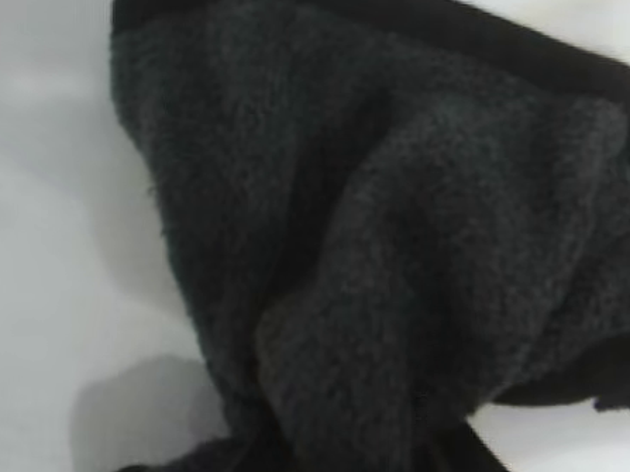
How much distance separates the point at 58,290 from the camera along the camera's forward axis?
133mm

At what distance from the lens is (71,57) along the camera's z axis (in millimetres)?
129

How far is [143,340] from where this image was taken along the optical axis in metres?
0.13

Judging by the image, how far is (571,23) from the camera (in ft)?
0.38

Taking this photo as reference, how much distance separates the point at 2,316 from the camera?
136 millimetres

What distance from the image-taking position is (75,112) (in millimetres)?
130

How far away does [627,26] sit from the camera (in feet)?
0.38

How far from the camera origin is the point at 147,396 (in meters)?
0.14

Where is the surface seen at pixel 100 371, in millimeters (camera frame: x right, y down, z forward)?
(-39, 25, 135)

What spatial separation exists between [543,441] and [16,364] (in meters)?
0.10

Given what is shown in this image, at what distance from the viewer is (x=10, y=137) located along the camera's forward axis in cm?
13.2

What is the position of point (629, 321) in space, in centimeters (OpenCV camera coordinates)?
(5.2, 1.4, 11.9)

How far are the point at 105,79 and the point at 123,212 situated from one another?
0.02m

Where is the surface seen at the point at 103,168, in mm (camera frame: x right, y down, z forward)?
(-37, -12, 131)

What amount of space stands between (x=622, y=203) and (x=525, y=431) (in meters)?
0.04

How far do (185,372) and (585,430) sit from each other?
0.236 ft

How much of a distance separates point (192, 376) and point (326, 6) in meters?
0.07
